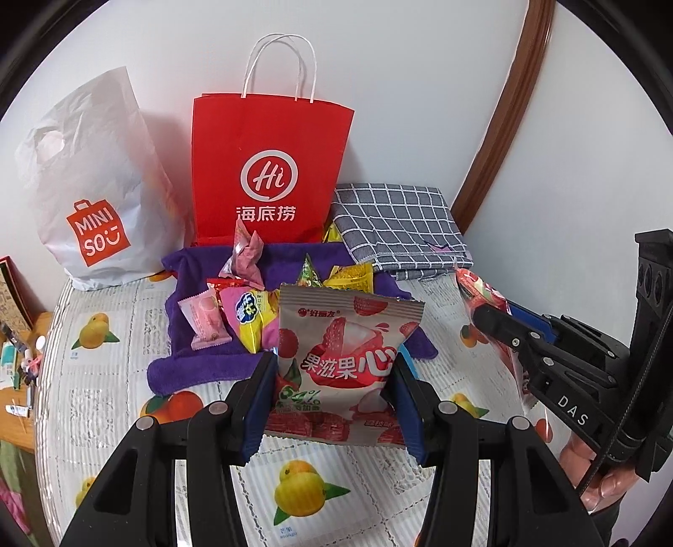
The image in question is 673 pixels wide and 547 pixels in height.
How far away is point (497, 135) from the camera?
49.0cm

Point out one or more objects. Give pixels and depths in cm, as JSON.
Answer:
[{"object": "strawberry packet", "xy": [343, 362], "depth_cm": 9.5}]

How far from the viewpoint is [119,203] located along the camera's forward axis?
9.20 inches

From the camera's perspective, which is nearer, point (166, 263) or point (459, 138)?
point (166, 263)

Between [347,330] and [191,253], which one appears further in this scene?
[191,253]

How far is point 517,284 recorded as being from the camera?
1.897 feet

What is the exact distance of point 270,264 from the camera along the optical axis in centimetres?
42.3

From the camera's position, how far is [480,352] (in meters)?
0.40

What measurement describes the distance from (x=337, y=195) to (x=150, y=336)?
0.42 meters

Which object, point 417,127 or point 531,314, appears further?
point 417,127

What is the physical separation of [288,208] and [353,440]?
0.36 meters

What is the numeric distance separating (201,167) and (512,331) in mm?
381

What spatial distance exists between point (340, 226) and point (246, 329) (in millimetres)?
266

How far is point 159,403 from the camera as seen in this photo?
0.743 ft

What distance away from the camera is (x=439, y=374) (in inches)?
13.80

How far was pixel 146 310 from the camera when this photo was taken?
30.4 centimetres

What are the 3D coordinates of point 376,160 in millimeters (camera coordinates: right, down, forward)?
(97, -288, 507)

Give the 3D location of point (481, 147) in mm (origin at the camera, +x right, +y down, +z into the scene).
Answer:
(415, -403, 547)
